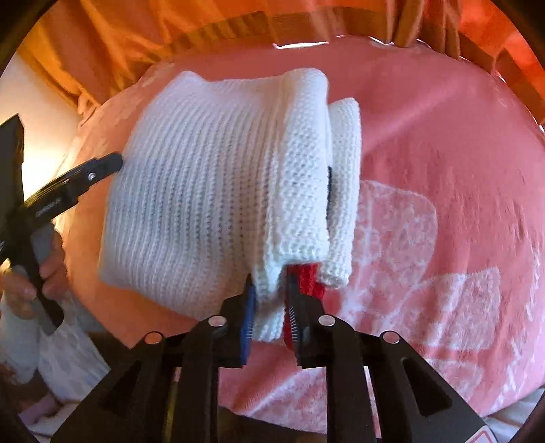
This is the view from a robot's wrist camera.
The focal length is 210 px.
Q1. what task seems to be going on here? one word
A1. Folding

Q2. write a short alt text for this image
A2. A partly folded white knit garment lies on a reddish patterned surface between black grippers.

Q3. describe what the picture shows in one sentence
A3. Black gripper jaws reach in from the left and bottom toward a bunched white ribbed knit item, with a bit of red fabric by it, on a red and orange patterned cloth.

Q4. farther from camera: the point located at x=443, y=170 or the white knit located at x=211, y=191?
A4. point located at x=443, y=170

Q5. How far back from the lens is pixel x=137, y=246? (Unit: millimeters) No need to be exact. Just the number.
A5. 140

